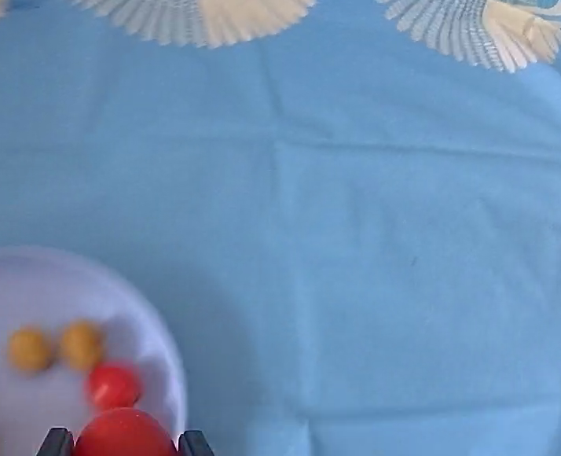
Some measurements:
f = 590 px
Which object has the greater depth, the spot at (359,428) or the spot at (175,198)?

the spot at (175,198)

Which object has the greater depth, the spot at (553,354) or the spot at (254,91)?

the spot at (254,91)

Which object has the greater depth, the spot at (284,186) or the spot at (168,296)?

the spot at (284,186)

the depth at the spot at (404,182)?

around 443mm

